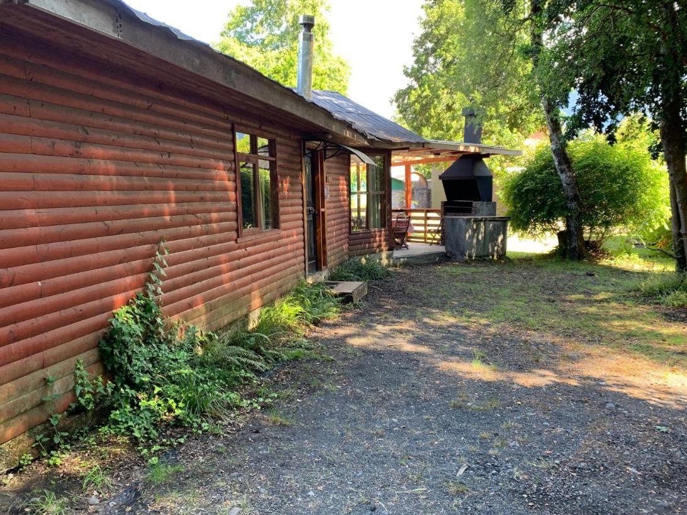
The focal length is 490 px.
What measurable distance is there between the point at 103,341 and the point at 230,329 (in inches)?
84.9

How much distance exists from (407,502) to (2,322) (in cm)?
258

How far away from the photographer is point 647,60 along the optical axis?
23.6 feet

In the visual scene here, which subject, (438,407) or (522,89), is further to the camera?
(522,89)

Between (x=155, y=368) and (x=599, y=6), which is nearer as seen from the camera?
(x=155, y=368)

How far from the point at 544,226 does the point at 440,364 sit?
32.9ft

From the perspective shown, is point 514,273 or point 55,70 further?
point 514,273

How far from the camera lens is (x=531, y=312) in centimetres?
785

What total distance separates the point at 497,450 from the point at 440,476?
56 centimetres

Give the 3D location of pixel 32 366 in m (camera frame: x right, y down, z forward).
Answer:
(-1.93, 0.67, 3.06)

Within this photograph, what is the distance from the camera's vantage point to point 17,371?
2964 millimetres

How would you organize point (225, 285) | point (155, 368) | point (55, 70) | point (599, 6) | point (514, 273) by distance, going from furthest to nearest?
point (514, 273), point (599, 6), point (225, 285), point (155, 368), point (55, 70)

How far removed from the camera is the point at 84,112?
354cm

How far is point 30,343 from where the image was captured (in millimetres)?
3050

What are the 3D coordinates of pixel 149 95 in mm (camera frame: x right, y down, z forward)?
(-1692, -1410, 4285)

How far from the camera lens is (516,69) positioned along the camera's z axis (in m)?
14.0

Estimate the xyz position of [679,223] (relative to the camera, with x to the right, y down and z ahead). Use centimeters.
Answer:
(613, -62, 891)

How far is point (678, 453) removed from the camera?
3388 mm

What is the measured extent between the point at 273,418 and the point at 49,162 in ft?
8.16

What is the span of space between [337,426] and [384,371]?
141cm

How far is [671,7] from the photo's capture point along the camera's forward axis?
21.1 feet

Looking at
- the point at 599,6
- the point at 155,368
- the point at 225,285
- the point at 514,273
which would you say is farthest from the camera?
the point at 514,273

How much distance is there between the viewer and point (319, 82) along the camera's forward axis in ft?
101
